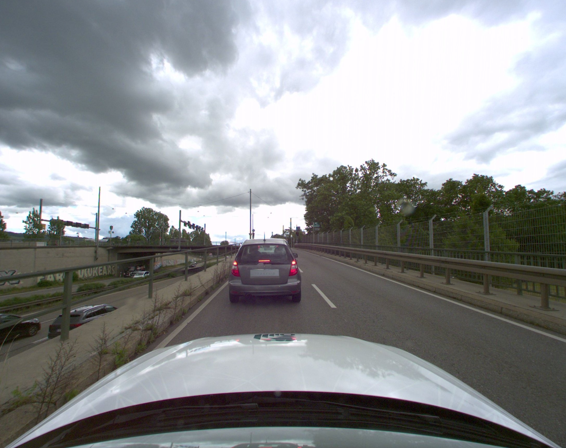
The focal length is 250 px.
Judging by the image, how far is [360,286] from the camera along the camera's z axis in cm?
799

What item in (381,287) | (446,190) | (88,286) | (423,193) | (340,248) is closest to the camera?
(381,287)

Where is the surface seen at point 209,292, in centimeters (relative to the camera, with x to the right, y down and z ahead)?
(-209, 194, 704)

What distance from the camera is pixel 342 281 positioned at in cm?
900

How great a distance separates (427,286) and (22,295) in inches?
1634

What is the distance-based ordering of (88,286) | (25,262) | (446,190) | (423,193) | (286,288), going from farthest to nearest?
1. (446,190)
2. (423,193)
3. (25,262)
4. (88,286)
5. (286,288)

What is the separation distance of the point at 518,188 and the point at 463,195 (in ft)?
41.5

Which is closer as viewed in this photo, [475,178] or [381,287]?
[381,287]

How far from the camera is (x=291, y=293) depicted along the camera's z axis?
6.00 meters

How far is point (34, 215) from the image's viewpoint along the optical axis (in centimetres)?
4700

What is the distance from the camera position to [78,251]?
43.4m

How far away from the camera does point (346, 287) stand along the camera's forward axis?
318 inches

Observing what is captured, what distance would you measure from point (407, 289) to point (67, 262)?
52474 mm

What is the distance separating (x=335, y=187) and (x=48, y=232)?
5904cm

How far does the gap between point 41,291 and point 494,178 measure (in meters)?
85.2

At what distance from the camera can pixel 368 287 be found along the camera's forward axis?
7974 mm

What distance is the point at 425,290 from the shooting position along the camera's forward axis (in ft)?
24.9

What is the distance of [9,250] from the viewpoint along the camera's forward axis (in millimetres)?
31316

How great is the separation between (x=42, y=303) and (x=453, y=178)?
252ft

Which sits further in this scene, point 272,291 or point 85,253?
point 85,253

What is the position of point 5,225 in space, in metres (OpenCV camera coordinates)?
(-47.32, 0.27, 40.79)

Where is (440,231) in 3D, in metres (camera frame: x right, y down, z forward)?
(5.81, 0.29, 9.57)

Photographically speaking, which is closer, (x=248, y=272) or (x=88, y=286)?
(x=248, y=272)
